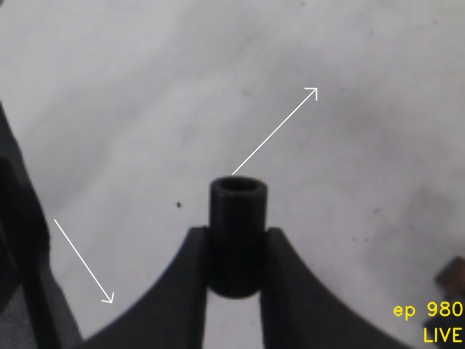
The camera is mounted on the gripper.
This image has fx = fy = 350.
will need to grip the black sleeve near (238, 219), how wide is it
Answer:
1.7 centimeters
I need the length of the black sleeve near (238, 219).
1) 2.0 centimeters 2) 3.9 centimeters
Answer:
2) 3.9 centimeters
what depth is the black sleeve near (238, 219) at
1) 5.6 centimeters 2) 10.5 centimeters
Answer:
2) 10.5 centimeters
